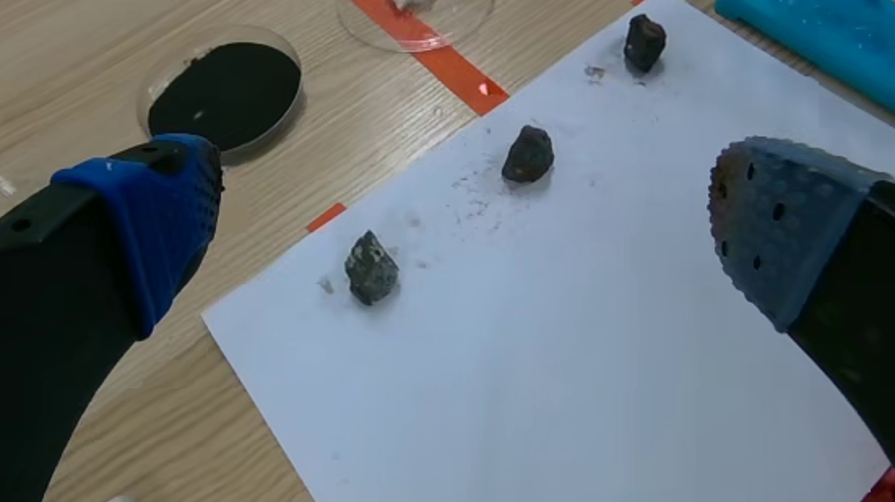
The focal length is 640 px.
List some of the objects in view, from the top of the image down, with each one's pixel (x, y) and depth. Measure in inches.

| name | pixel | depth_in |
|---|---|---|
| dark rock | [644, 46] | 12.5 |
| petri dish | [242, 90] | 13.6 |
| dark rock | [530, 156] | 11.4 |
| dark rock | [371, 270] | 10.3 |

